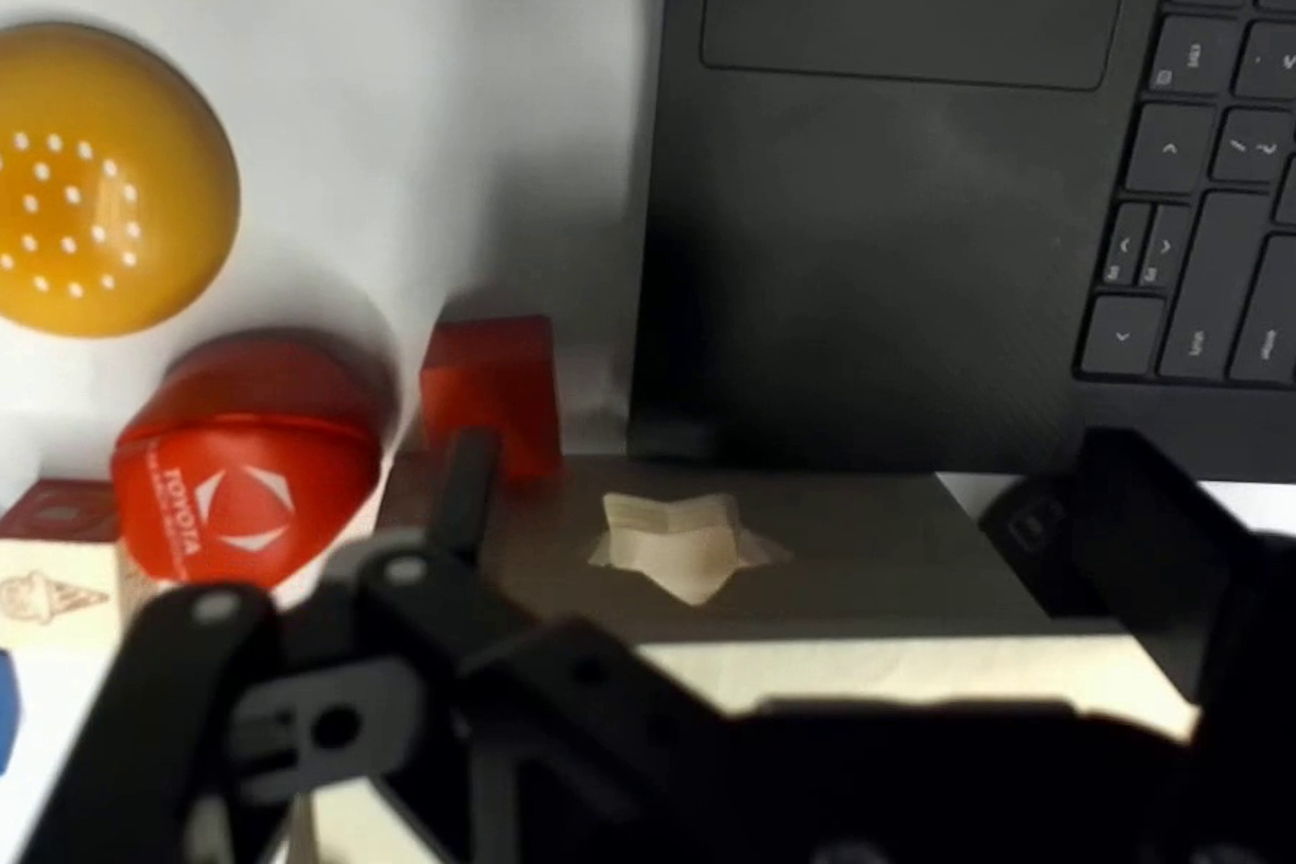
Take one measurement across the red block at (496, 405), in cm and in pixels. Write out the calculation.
Real size: about 3.1 cm
Endpoints: (419, 412), (559, 401)
Apparent size = sqrt((559 - 419)^2 + (412 - 401)^2) = 140 px
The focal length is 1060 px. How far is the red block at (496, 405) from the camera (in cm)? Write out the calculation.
Distance = focal length * real size / apparent size = 1060 * 3.1 / 140 = 23.5 cm
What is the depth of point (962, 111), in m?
0.236
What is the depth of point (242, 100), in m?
0.235
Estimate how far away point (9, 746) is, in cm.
27.9
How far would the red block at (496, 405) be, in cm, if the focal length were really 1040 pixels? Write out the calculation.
Distance = focal length * real size / apparent size = 1040 * 3.1 / 140 = 23.0 cm
